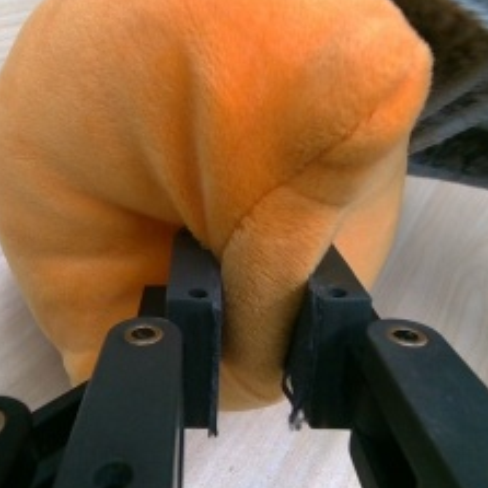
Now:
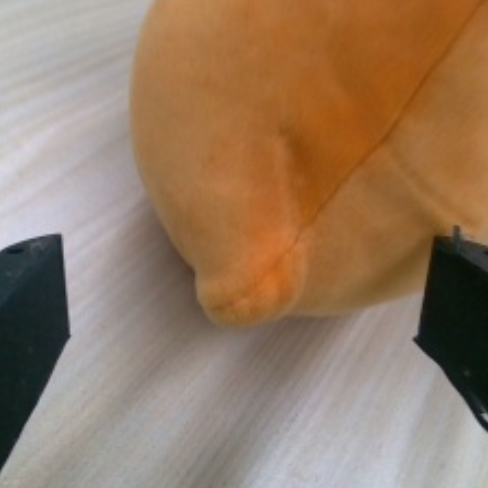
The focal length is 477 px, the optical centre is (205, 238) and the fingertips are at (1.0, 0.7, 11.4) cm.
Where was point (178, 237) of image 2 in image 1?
[32, 304]
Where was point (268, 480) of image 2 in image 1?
out of view
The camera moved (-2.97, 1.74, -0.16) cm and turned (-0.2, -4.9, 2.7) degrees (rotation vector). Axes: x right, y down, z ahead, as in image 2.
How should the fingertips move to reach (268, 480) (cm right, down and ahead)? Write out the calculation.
Same point in image 1: out of view, so can't triangulate
Depth ≈ 12.6 cm
Right of the camera = (x − centre x) × depth ÷ focal length = (268 − 205) × 12.6 ÷ 477 = 1.7 cm
Down from the camera = (y − centre y) × depth ÷ focal length = (480 − 238) × 12.6 ÷ 477 = 6.4 cm
Offset = (right, down, depth) − fingertips = (1.7, 6.4, 12.6) − (1.0, 0.7, 11.4) = (0.7, 5.7, 1.2) cm
Would the fingertips close on that exact spot? no
